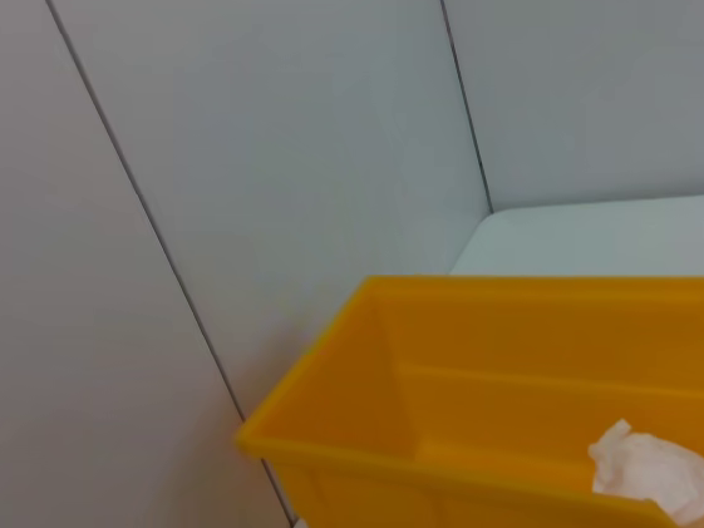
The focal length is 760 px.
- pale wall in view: Yes.
